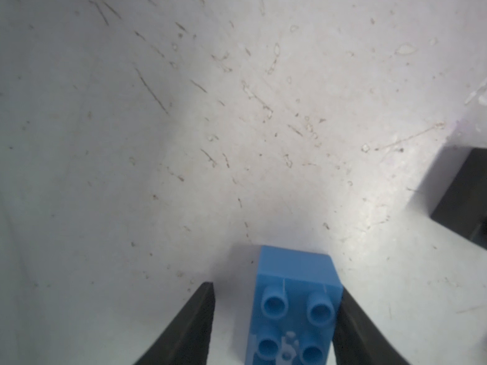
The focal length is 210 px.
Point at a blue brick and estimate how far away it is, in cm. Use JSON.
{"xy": [298, 295], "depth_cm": 7.7}
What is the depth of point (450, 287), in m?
0.09
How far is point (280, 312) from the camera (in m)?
0.07
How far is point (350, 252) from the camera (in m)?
0.09
